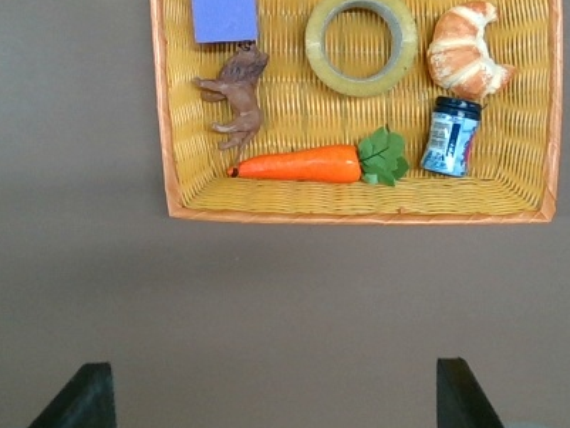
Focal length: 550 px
Prompt: What is the full left/right, up/down, forward/back move of the jaws toward the yellow wicker tray located at (178, 111)? Tell me briefly.
Response: It's 4.7 inches left, 2.8 inches up and 15.8 inches forward.

